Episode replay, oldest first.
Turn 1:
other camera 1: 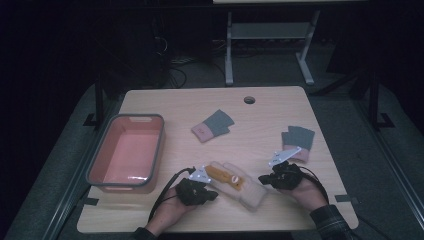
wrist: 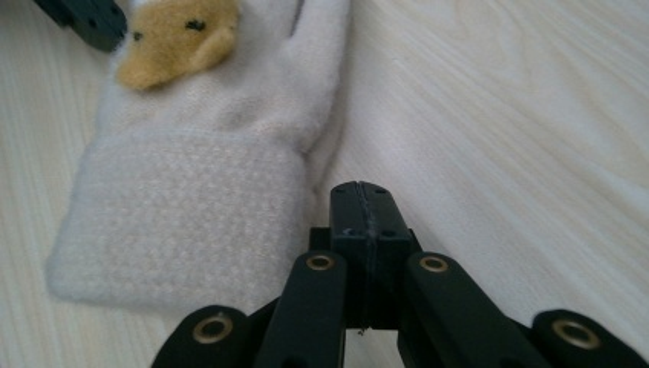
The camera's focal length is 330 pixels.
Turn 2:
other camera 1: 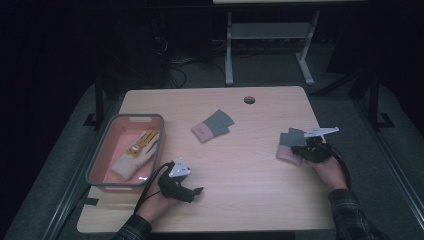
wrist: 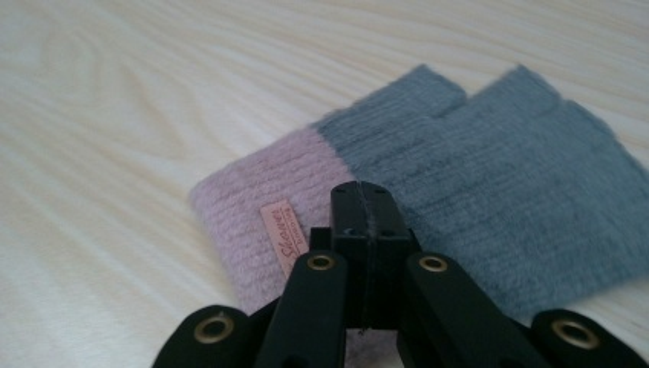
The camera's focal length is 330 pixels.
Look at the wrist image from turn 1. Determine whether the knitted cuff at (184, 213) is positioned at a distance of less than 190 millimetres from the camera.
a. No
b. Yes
b
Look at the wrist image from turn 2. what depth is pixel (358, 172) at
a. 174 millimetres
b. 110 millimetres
b
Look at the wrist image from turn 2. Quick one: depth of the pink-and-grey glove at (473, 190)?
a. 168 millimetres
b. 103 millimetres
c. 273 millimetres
b
